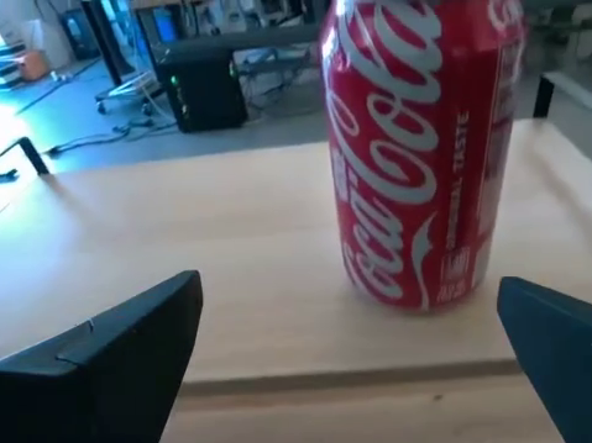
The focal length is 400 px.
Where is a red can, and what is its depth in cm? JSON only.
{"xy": [425, 156], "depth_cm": 12.3}
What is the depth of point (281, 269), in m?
0.204
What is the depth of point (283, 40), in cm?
269.0
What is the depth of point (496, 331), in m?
0.160
